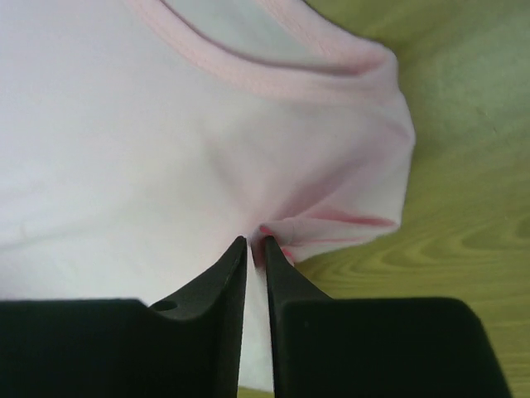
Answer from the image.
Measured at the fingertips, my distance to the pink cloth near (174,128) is 8 centimeters.
